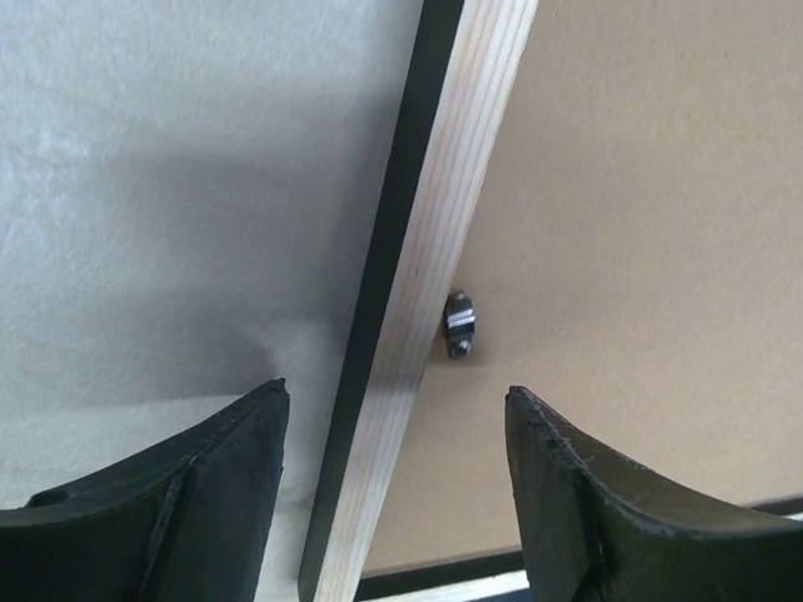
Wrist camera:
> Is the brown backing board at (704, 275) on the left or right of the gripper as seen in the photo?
Right
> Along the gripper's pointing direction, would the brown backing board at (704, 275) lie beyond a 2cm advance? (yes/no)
Yes
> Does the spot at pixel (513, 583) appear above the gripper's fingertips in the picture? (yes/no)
No
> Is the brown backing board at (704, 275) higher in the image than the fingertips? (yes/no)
Yes
